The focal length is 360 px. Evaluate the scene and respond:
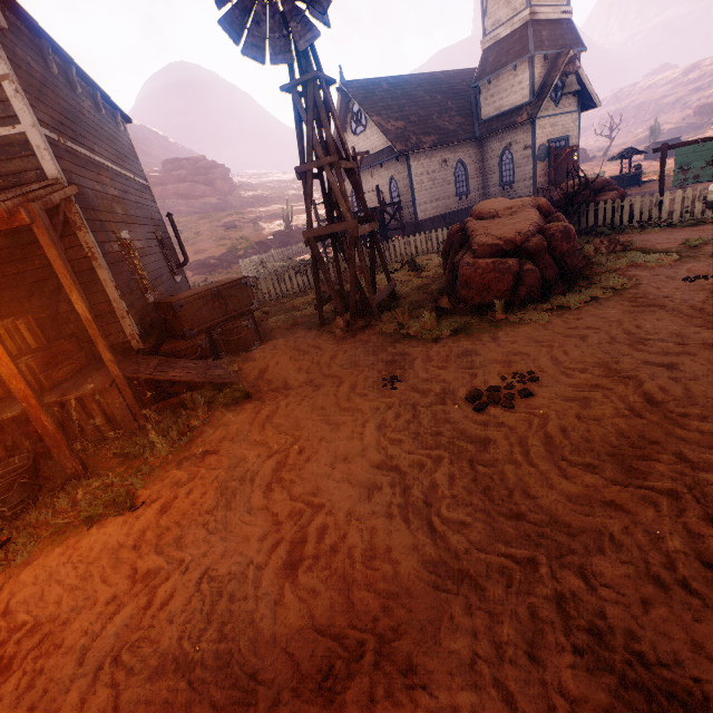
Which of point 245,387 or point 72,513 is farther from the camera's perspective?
point 245,387

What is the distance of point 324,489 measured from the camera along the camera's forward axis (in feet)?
12.8

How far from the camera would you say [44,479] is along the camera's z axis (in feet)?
17.1

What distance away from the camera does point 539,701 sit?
6.55 ft

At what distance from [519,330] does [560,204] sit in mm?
10204

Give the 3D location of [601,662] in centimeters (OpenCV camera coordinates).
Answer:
(143, 179, 209)

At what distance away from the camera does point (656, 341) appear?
5.21m

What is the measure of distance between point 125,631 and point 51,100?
924 centimetres

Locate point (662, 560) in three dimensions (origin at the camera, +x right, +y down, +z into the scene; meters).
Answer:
(2.15, 1.44, 2.51)

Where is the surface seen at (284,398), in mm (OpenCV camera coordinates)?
(-1241, 721, 6156)

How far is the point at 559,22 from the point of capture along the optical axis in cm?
1972

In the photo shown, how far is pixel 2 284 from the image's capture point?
644 cm

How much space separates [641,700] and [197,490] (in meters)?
4.25

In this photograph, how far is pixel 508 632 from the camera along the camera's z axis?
2.30 meters

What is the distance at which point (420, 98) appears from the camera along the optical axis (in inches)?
949

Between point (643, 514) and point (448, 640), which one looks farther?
point (643, 514)

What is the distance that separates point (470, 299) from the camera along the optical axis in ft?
25.4

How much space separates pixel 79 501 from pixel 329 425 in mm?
3417

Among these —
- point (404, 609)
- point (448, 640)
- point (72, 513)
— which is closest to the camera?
point (448, 640)

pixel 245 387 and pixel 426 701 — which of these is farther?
pixel 245 387

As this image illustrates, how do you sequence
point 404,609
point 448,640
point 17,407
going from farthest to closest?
point 17,407 → point 404,609 → point 448,640

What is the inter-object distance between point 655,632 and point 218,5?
36.9ft

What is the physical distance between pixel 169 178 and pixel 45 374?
174 feet
